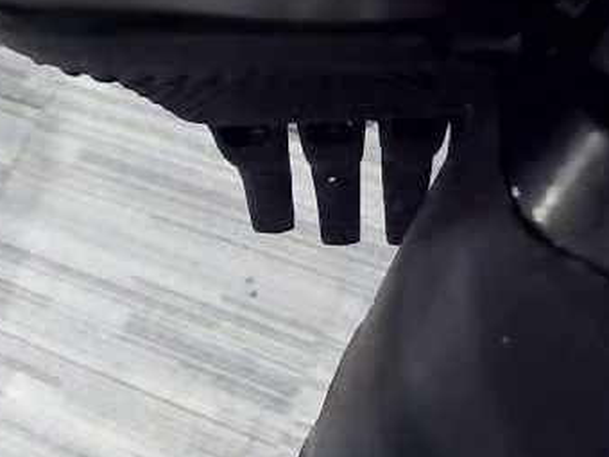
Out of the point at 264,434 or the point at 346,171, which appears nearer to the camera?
the point at 346,171

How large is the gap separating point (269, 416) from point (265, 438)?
0.081 ft

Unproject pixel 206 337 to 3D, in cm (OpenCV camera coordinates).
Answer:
(-11.9, 13.8, 71.6)

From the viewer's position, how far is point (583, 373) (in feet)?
0.20

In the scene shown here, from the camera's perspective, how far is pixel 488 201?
0.06 m

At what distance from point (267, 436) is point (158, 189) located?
1.182 ft

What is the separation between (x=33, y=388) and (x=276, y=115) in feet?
2.57

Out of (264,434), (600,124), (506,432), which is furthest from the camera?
(264,434)

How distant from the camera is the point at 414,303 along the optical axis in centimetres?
7.5

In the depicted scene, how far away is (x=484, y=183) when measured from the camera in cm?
6.0

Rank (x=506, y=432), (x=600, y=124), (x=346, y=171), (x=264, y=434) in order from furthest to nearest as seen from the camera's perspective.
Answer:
(x=264, y=434), (x=346, y=171), (x=506, y=432), (x=600, y=124)

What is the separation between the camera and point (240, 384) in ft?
2.26

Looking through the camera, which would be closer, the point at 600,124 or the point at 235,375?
the point at 600,124

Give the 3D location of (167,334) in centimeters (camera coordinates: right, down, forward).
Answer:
(-17.0, 13.5, 73.2)

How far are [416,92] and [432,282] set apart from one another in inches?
1.02

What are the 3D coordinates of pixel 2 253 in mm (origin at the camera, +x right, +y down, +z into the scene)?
(-404, 35, 829)

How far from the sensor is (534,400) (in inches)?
2.57

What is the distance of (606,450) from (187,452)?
685 millimetres

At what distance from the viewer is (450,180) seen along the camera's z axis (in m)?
0.07

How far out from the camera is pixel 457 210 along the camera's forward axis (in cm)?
6.4

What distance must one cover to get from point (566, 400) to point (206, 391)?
67.7cm

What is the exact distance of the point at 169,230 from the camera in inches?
30.24

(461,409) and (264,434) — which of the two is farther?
(264,434)
